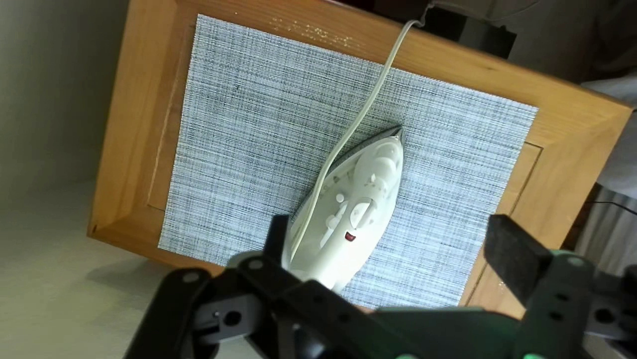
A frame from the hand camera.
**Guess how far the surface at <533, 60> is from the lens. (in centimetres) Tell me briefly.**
About 105 centimetres from the camera.

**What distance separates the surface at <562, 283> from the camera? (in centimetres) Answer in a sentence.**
The camera is 10 centimetres from the surface at <562, 283>.

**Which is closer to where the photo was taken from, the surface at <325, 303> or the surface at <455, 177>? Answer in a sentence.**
The closer one is the surface at <325, 303>.

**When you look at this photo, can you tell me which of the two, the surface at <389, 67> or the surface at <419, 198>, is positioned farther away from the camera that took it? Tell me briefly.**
The surface at <419, 198>, I'd say.

